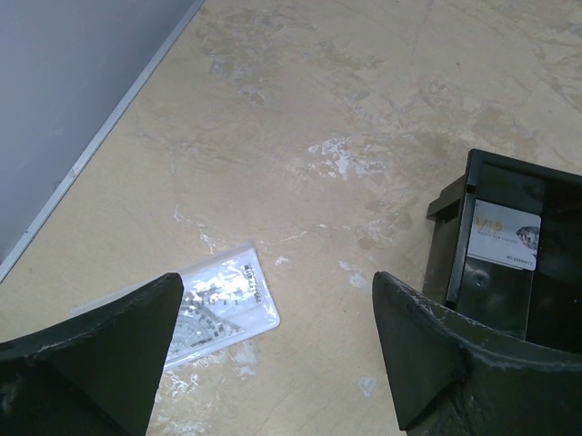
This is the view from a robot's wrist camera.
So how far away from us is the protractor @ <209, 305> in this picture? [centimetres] 31.9
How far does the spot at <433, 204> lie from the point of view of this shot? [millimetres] 332
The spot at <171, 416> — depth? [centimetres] 30.4
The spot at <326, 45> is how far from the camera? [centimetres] 38.3
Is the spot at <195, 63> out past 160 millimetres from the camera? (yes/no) yes
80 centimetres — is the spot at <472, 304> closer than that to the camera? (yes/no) yes
